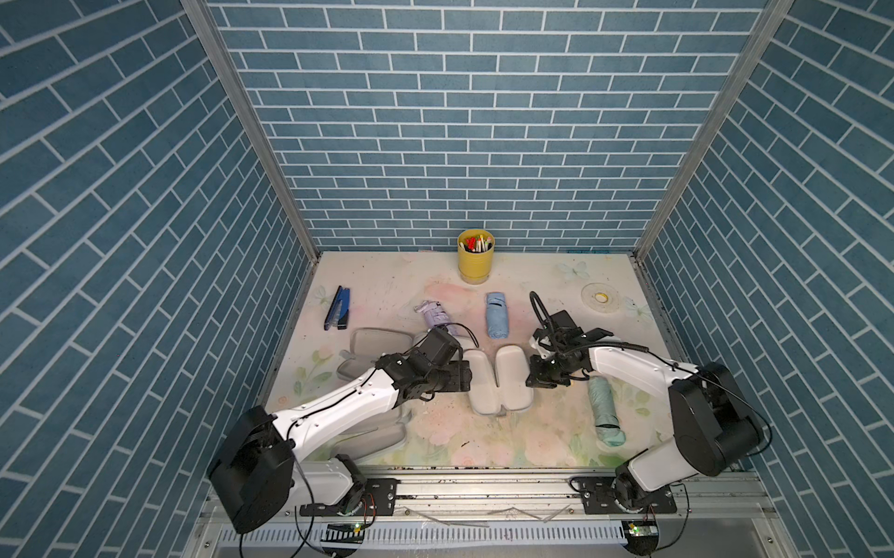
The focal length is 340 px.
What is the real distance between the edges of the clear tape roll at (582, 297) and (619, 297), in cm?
11.9
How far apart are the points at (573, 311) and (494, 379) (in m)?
0.359
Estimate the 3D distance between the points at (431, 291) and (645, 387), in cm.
72.5
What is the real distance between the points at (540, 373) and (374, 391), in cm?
40.9
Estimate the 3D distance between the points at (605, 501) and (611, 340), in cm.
38.4
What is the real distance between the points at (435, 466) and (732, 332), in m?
0.800
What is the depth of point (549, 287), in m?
1.150
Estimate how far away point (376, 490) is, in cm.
75.7
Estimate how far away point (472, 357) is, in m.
0.919
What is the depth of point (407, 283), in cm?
115.6
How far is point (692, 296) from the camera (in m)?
1.009
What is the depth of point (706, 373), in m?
0.484
